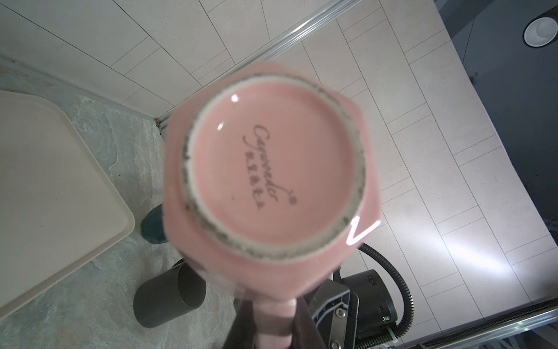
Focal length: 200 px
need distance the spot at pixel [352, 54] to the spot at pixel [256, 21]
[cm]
33.1 cm

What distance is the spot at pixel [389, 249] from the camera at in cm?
66.7 cm

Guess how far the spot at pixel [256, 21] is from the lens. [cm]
54.4 cm

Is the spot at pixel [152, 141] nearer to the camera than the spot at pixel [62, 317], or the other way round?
the spot at pixel [62, 317]

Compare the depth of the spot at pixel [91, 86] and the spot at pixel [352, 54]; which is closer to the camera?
the spot at pixel [91, 86]

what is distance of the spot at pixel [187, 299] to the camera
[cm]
34.9 cm

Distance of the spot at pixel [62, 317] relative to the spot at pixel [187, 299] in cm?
16.0 cm

